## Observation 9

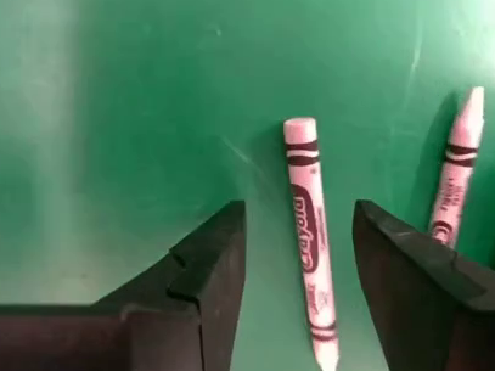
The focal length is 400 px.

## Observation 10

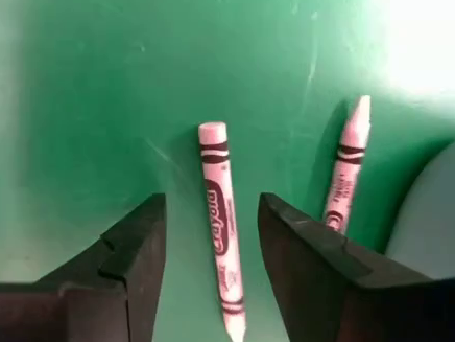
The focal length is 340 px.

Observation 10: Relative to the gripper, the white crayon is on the right.
